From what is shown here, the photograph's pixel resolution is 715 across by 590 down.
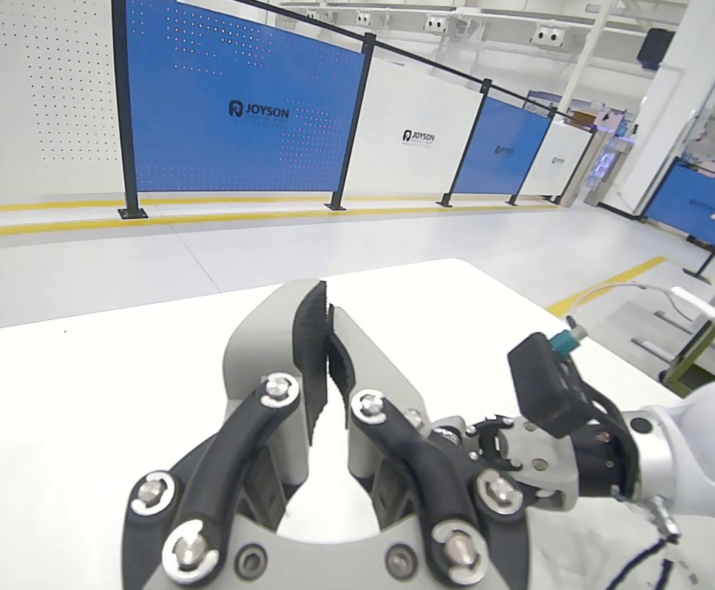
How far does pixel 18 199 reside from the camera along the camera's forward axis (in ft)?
5.170

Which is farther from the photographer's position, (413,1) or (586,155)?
(413,1)

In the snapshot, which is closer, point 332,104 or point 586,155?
point 332,104

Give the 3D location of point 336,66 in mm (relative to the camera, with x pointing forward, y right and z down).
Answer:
(2254, -134, -1440)

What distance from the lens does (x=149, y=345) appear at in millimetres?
388

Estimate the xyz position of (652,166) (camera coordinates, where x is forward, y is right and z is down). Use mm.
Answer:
(4603, 3793, -1650)

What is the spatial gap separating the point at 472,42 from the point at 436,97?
3.885 meters

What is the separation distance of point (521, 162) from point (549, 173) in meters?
0.634

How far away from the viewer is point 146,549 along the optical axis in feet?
0.201

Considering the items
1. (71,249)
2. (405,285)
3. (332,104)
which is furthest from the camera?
(332,104)

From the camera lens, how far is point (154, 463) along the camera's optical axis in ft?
0.922

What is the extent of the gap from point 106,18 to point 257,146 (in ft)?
3.063

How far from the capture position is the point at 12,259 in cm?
132.8

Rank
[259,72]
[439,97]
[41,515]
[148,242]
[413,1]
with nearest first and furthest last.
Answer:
[41,515] < [148,242] < [259,72] < [439,97] < [413,1]

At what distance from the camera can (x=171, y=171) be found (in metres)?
1.953

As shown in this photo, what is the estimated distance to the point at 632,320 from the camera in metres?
2.483

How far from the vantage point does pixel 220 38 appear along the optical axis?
5.840ft

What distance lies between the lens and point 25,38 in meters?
1.307

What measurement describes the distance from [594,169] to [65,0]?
5.715 m

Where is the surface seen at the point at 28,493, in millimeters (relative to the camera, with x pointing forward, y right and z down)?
(232, -249, 150)

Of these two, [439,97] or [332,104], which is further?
[439,97]

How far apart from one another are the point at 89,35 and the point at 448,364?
2.027 metres

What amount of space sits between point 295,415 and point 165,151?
7.304 feet
